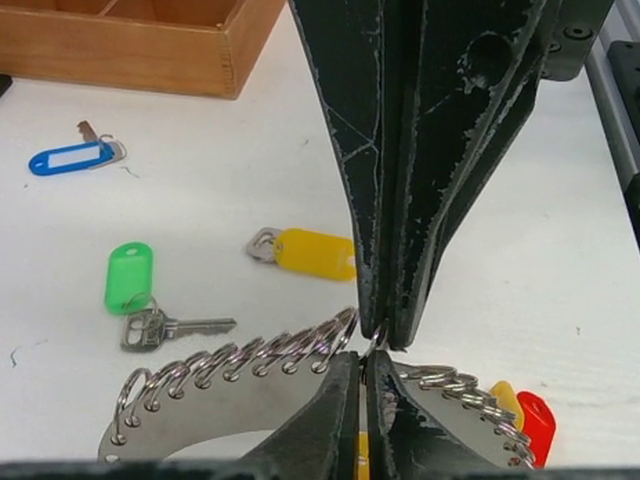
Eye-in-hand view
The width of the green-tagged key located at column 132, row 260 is 2.2 centimetres.
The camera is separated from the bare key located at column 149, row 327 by 25.3 centimetres.
